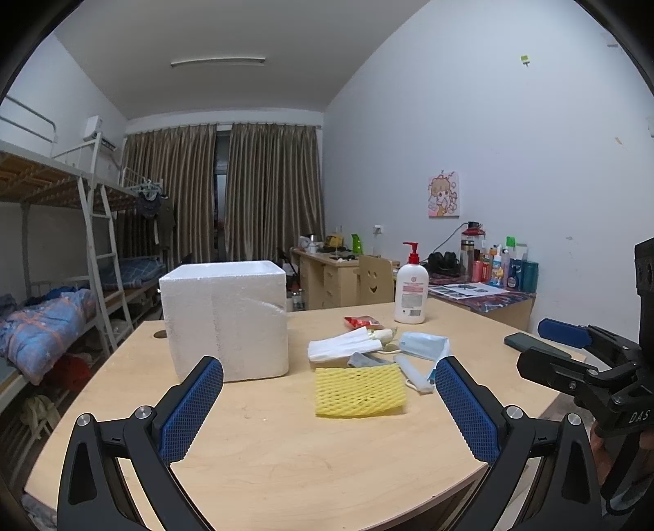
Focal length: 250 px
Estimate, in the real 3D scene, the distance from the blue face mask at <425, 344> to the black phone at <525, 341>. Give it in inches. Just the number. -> 10.1
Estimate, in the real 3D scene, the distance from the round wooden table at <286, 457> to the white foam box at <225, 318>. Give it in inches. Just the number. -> 7.6
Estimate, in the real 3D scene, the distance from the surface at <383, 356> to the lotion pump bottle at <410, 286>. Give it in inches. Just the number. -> 8.3
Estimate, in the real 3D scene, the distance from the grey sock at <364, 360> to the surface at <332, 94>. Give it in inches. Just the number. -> 154.6
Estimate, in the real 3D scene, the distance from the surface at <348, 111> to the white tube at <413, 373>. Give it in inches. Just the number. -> 131.1
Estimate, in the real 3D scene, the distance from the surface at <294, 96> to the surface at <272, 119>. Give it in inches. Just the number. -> 21.0
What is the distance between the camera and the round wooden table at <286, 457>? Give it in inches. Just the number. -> 8.1
